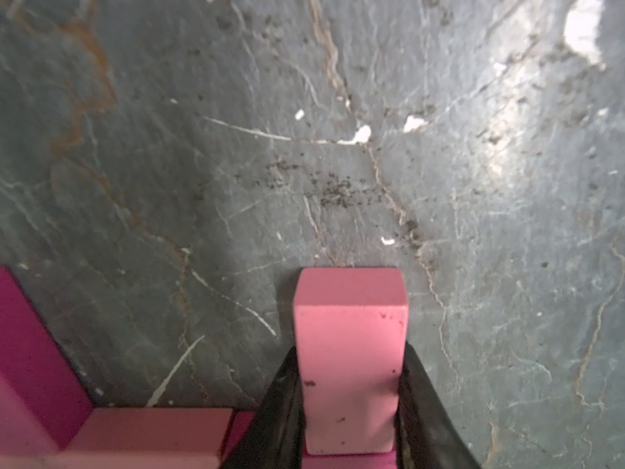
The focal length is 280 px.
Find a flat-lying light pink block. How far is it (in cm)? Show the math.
Position in the image: (351, 303)
Edge pixels: (298, 361), (402, 360)
Size in pixels = √((402 − 298)² + (361 − 360)²) = 104 px
Physical size ≈ 2.8 cm
Distance = focal length × physical size ÷ size in pixels = 280 × 2.8 ÷ 104 = 7.5 cm
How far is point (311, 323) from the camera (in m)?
0.070
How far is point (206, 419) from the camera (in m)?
0.102
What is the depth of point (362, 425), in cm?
8.4
